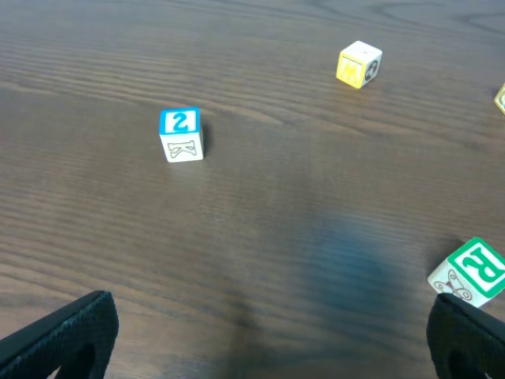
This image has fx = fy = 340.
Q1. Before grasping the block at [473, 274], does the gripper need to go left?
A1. No

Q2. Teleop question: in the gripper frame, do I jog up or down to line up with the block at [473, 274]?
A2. Down

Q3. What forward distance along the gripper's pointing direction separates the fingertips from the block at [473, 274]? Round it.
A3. ~8 cm

